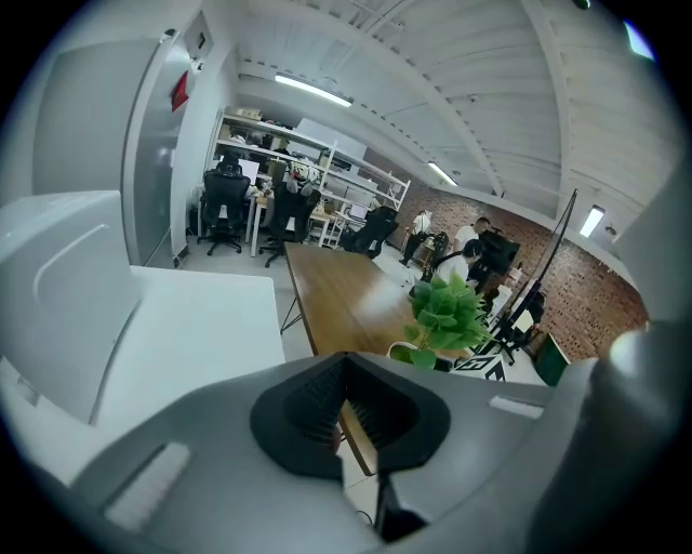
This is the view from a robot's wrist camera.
Prompt: closest to cam between the plant near column 443, row 315 and the point at column 358, row 212?
[a] the point at column 358, row 212 [b] the plant near column 443, row 315
Response: [b] the plant near column 443, row 315

Prompt: closest to cam between the point at column 362, row 333 and the point at column 395, row 302?
[a] the point at column 362, row 333 [b] the point at column 395, row 302
Response: [a] the point at column 362, row 333

Prompt: closest to cam between the point at column 480, row 199 and the point at column 224, row 200?
[a] the point at column 480, row 199 [b] the point at column 224, row 200
Response: [b] the point at column 224, row 200

Prompt: Give the 3D distance separating the point at column 362, row 333 and the point at column 224, row 200.
[a] 20.4 centimetres [b] 97.3 centimetres [c] 44.5 centimetres [d] 212.7 centimetres
Response: [d] 212.7 centimetres

Prompt: So how far away from us is the point at column 255, row 295 in this picture?
[a] 72.3 centimetres [b] 42.5 centimetres [c] 25.0 centimetres [d] 123.0 centimetres
Response: [b] 42.5 centimetres

Prompt: What depth does the camera see the point at column 221, row 277 at?
[a] 24.3 centimetres [b] 73.9 centimetres [c] 42.4 centimetres [d] 128.8 centimetres
Response: [c] 42.4 centimetres

Prompt: Length of the straight line joining the plant near column 443, row 315 and the point at column 358, row 212?
[a] 310.8 centimetres [b] 502.9 centimetres
Response: [a] 310.8 centimetres

Prompt: Find the real distance, not the image one, between the point at column 480, row 199 and the point at column 221, row 277.
[a] 1579.8 centimetres [b] 576.2 centimetres [c] 954.1 centimetres
Response: [b] 576.2 centimetres

